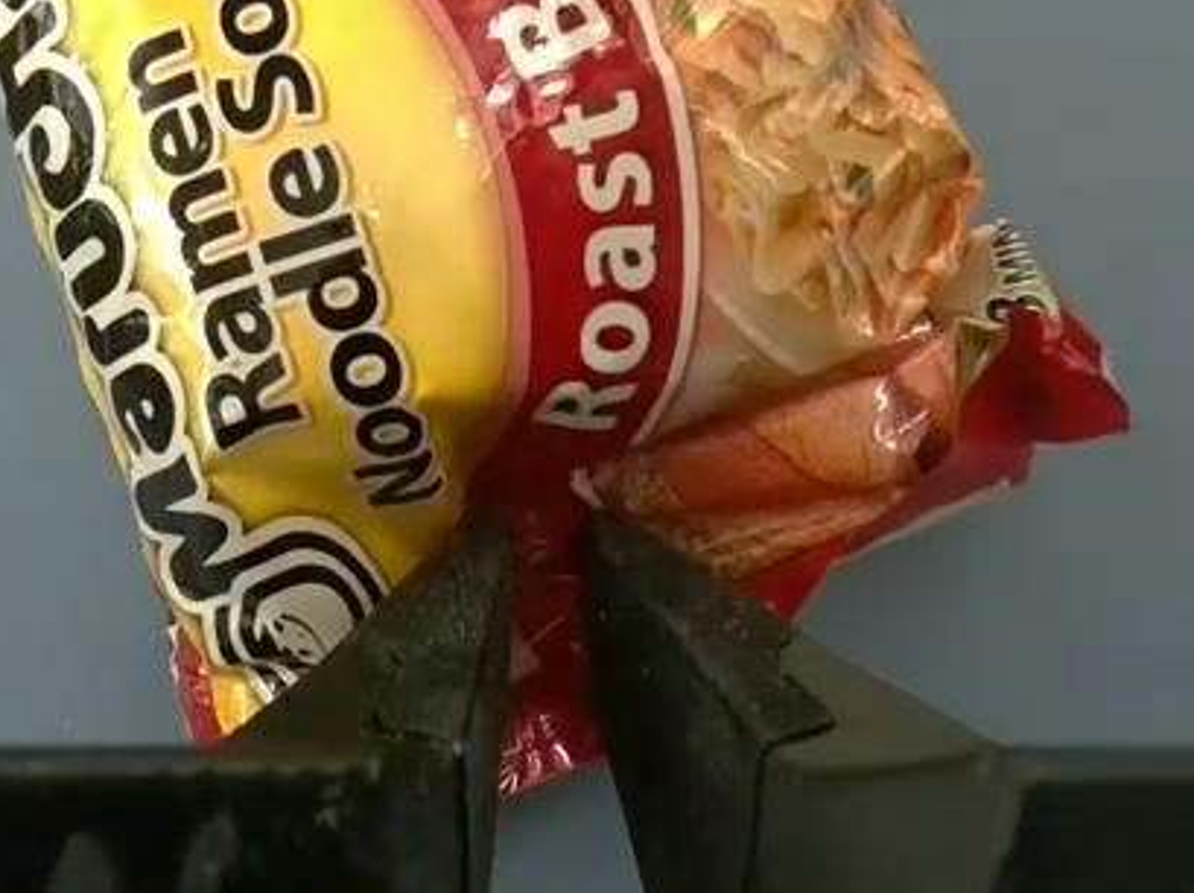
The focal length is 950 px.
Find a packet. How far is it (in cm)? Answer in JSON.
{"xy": [500, 173], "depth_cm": 8.4}
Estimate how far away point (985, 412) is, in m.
0.105
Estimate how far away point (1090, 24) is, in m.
0.129
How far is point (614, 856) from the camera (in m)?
0.111
